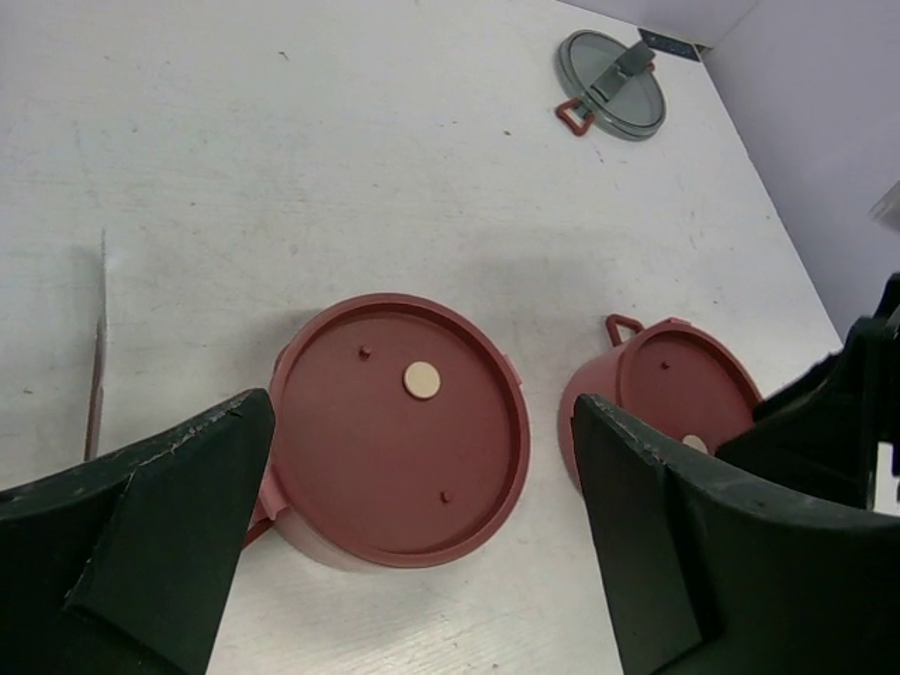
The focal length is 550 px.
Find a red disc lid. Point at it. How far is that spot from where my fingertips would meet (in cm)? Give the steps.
Where the fingertips would meet: at (419, 405), depth ≈ 14.9 cm
Red disc lid: at (401, 439), depth ≈ 28.9 cm
Ahead = object depth - fingertip depth = 28.9 - 14.9 = 14.0 cm
Right of the fingertips ≈ -1.4 cm
Down from the fingertips ≈ 3.4 cm
Straight-line distance = √(ahead² + right² + down²) = √(14.0² + (-1.4)² + 3.4²) = 14.5 cm
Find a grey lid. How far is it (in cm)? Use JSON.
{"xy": [605, 73], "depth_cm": 57.1}
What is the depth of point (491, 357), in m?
0.323
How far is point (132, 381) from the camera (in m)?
0.301
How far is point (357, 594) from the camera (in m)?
0.308
